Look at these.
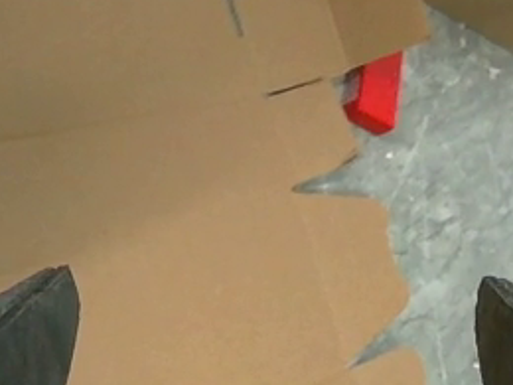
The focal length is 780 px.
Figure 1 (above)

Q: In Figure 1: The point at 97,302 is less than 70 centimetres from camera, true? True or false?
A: true
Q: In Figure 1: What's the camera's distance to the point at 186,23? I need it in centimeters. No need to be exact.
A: about 37 centimetres
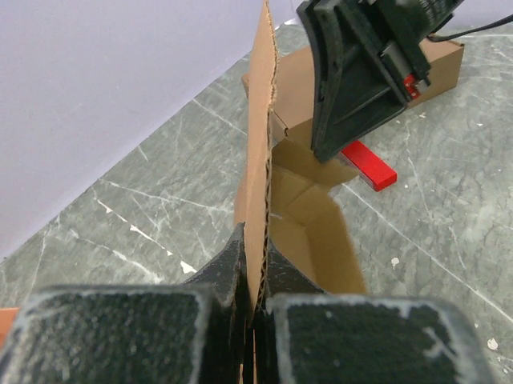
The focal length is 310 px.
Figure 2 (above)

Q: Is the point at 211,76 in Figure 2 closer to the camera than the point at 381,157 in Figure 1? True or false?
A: false
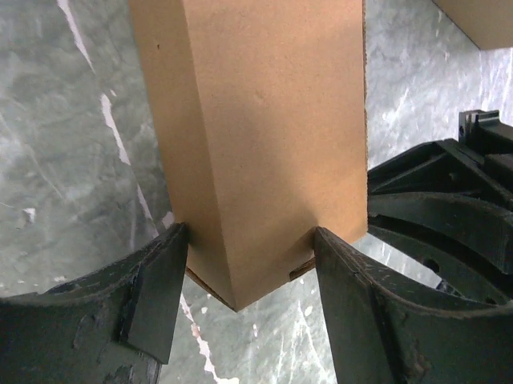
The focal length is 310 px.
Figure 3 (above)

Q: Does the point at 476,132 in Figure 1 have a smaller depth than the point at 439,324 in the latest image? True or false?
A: false
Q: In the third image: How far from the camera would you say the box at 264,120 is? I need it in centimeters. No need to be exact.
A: about 12 centimetres
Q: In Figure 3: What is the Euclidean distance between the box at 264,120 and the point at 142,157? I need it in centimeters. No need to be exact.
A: about 6 centimetres
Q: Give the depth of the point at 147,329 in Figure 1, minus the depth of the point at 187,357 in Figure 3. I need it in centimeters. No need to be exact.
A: 14 centimetres
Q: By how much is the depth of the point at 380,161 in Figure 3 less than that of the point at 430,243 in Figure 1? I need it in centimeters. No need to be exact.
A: 16 centimetres
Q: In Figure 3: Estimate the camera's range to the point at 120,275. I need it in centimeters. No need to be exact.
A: about 9 centimetres
